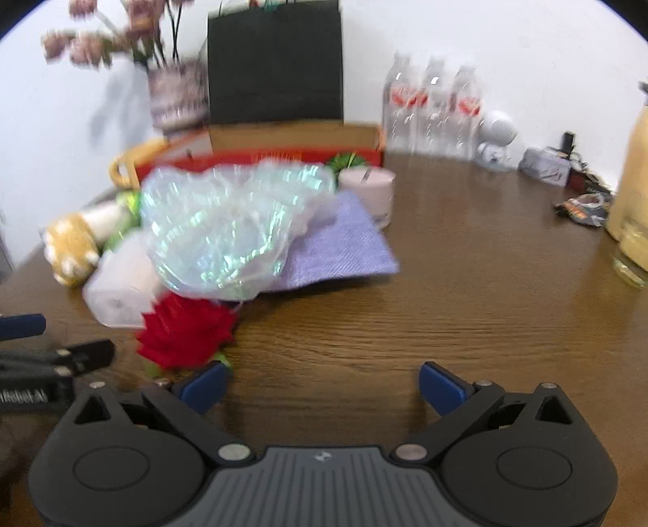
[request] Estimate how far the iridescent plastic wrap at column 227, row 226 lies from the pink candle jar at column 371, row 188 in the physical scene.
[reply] About 5.9 in.
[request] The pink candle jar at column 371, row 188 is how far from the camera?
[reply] About 10.3 in.
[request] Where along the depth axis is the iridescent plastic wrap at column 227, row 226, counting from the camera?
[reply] About 6.3 in.
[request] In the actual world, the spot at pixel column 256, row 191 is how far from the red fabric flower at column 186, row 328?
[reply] About 3.7 in.
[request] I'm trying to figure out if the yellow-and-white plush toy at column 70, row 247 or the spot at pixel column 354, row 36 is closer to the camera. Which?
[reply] The yellow-and-white plush toy at column 70, row 247.
